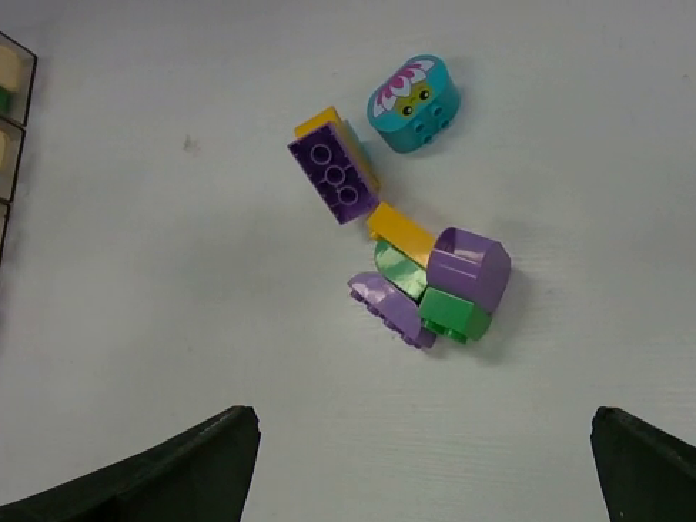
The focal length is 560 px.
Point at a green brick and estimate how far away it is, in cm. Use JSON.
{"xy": [452, 317], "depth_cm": 32.4}
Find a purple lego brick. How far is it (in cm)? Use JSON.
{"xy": [323, 157], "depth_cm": 36.4}
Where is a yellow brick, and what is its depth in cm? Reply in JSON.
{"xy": [387, 221], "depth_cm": 36.5}
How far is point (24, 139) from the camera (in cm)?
54.6
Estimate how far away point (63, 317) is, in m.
0.491
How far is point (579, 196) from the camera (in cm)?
35.9
